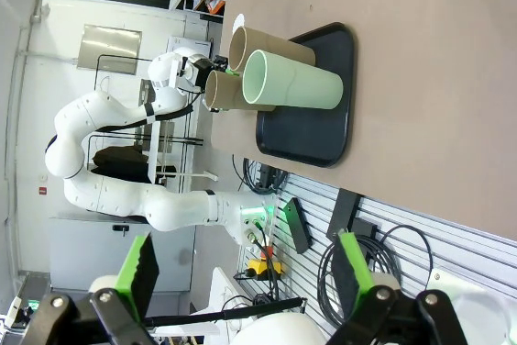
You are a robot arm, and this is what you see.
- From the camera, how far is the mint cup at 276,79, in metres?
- 0.481 metres
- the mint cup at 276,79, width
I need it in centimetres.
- 7.2 centimetres
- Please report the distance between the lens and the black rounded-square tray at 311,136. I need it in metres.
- 0.626 metres
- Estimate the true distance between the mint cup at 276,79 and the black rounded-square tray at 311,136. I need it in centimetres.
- 18.9 centimetres
